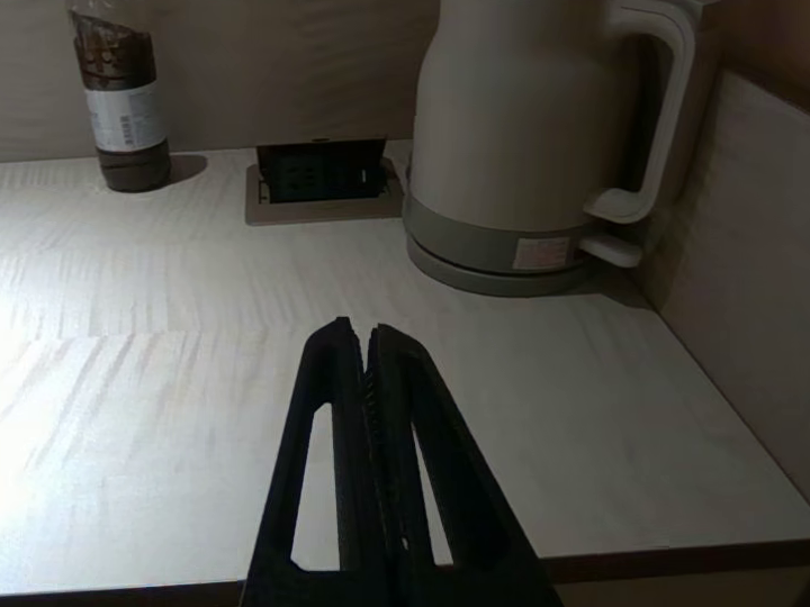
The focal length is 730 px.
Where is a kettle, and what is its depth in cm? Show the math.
Position in the image: (516, 204)
Opposite edges: (415, 117), (689, 148)
Apparent span = sqrt((689 - 415)^2 + (148 - 117)^2) = 276 px
Real span: about 16.8 cm
Distance from the camera = focal length * real span / apparent span = 730 * 16.8 / 276 = 44.4 cm
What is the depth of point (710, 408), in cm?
40.7
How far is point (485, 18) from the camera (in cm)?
41.3
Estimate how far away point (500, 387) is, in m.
0.426
